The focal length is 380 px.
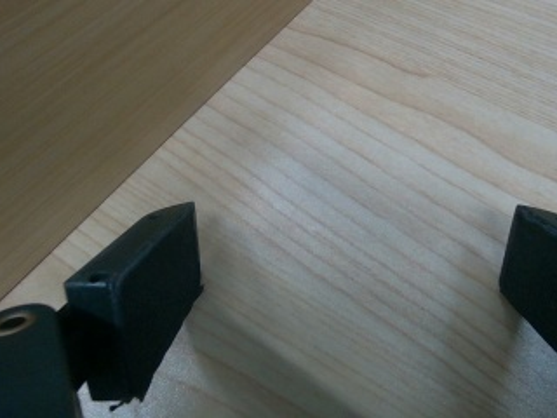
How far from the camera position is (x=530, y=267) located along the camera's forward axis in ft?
0.252

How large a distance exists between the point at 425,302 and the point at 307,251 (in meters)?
0.035

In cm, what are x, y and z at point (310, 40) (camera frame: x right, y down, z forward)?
(1.3, -6.6, 14.7)

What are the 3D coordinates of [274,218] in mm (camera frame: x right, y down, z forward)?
(-1, 3, 113)

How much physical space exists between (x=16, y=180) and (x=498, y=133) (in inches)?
5.56

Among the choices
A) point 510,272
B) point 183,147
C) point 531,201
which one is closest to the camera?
point 510,272

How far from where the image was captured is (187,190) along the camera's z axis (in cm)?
12.1

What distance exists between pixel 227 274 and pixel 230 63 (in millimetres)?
77

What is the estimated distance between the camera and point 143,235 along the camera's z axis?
76 millimetres

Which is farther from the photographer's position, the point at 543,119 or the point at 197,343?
the point at 543,119

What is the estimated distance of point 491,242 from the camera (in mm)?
104

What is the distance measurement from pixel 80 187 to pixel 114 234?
16 millimetres

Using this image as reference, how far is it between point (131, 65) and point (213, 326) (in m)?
0.075

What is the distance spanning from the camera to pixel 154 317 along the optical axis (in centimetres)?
7.2

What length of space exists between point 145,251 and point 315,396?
54 mm

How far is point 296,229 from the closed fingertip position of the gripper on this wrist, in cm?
1.4

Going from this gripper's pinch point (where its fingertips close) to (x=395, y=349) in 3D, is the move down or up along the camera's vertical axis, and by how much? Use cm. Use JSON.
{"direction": "down", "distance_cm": 2.7}

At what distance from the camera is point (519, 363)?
89mm

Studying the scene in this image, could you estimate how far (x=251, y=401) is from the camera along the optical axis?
92 mm

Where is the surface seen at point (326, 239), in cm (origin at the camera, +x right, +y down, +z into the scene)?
(1.4, 0.9, 10.9)

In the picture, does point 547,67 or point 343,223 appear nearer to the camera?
point 343,223

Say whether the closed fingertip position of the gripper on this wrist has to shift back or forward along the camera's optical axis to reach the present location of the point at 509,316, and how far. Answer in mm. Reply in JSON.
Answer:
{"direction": "back", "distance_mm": 17}

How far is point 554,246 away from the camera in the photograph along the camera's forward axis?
0.070m

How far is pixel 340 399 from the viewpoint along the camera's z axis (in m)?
0.090

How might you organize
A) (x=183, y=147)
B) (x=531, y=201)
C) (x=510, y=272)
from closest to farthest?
(x=510, y=272), (x=531, y=201), (x=183, y=147)

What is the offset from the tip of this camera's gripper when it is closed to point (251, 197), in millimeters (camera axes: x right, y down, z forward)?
(-27, -12, 6)
